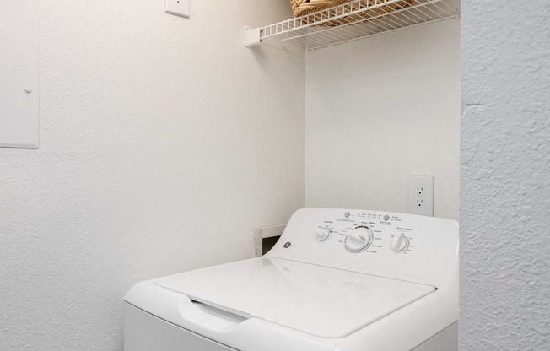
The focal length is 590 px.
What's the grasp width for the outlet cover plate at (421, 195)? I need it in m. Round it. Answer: Close to 0.07 metres.
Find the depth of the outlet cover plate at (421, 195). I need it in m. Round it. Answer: Close to 1.76 metres.
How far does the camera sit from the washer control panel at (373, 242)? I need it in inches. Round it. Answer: It's about 63 inches away.
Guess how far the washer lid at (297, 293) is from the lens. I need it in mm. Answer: Maybe 1371 millimetres.
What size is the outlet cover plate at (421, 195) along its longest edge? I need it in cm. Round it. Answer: Around 12 centimetres long.
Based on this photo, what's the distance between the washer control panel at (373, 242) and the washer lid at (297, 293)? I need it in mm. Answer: Roughly 336 millimetres in a straight line.
